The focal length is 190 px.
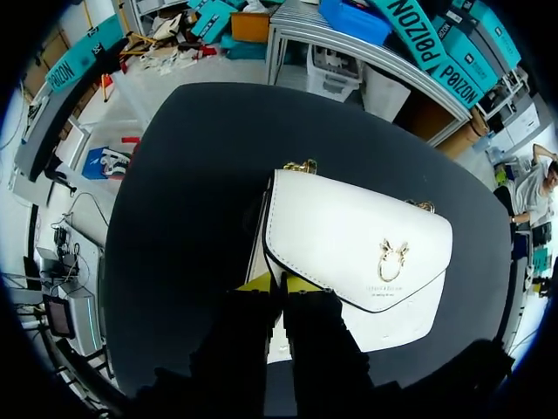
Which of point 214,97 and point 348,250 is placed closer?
point 348,250

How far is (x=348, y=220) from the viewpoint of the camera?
0.374ft

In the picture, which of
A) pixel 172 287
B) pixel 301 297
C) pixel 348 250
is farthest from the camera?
pixel 172 287

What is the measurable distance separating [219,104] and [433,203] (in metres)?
0.34

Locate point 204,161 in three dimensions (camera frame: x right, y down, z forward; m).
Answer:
(-0.080, -0.051, 0.184)

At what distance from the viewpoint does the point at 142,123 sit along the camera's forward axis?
1.02 m

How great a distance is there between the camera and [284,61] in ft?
3.83

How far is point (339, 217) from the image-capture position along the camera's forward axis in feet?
0.37

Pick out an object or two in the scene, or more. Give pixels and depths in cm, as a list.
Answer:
- bag (357,240): 11.1 cm

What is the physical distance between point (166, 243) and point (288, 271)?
5.12 inches

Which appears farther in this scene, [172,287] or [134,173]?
[134,173]

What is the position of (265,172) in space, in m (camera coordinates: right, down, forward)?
(-0.014, -0.037, 0.189)

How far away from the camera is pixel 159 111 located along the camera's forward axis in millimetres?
198

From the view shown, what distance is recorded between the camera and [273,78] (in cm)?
62.2

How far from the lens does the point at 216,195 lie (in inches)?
6.94

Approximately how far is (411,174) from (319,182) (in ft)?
0.64

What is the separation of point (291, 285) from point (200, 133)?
0.19 metres

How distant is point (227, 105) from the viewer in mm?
208
